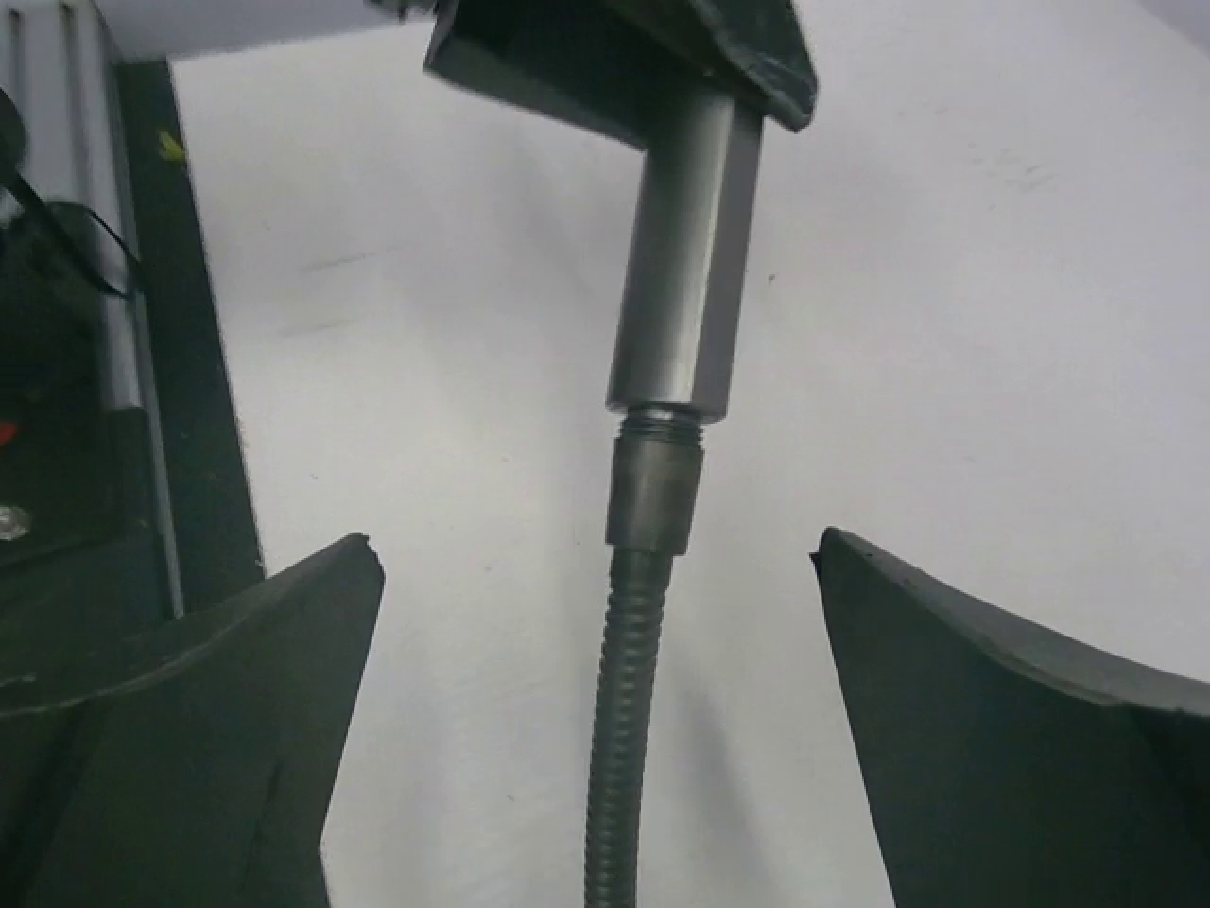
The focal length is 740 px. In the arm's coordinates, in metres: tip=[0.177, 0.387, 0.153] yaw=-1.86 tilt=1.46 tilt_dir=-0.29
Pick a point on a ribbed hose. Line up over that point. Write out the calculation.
Ribbed hose: at (639, 576)
Going straight down, the gripper lands at: (600, 610)
Gap right in the image ≈ 0.010 m
Gap up in the image ≈ 0.005 m
Image right, in the arm's axes = (cos(yaw), sin(yaw)) = (cos(-1.86), sin(-1.86)) = (-0.285, -0.958)
Image up, in the arm's axes = (-sin(yaw), cos(yaw)) = (0.958, -0.285)
Move = gap right × image right + gap up × image up = 0.010 × (-0.285, -0.958) + 0.005 × (0.958, -0.285) = (0.002, -0.011) m
Target = tip + move = (0.177, 0.387) + (0.002, -0.011) = (0.179, 0.376) m
Distance to move = √(0.002² + (-0.011)²) = 0.011 m
Already lined up (within 0.02 m)? 0.011 < 0.02, so yes
